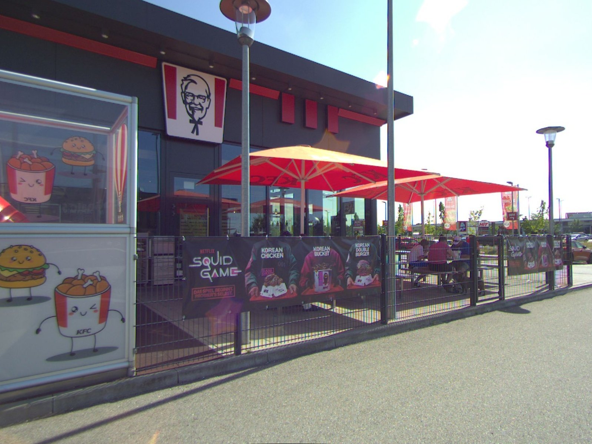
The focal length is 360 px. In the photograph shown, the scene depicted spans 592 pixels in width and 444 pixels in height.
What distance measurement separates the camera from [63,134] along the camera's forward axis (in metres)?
4.08

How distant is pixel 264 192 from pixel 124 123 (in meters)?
8.79

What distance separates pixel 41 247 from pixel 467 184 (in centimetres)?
1086

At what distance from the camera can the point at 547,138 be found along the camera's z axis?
9.83 metres

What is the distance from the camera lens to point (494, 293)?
7388 mm

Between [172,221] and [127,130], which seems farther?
[172,221]

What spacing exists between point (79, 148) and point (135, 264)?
596 cm

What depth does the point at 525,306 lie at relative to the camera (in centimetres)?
699

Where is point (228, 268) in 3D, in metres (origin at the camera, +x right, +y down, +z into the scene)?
(-0.73, 0.48, 3.93)

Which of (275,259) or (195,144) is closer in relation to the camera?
(275,259)

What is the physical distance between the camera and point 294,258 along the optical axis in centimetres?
450

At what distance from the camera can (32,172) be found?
3.94m

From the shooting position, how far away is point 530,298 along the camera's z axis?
7.79 metres

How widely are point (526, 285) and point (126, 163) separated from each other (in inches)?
377

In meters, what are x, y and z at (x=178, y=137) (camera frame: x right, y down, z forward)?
(-3.42, -2.34, 10.53)

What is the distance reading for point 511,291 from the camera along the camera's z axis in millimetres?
7932

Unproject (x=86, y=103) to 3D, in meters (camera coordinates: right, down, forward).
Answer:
(-1.92, -1.05, 3.32)

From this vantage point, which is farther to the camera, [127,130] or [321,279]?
[321,279]

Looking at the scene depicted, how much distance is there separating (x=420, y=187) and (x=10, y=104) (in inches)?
368

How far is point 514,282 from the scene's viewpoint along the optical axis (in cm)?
941

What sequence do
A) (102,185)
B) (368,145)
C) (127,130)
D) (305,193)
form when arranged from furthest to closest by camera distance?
(368,145)
(305,193)
(102,185)
(127,130)

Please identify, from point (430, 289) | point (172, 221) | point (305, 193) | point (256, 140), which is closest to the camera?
point (430, 289)

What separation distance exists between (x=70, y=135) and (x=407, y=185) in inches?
346
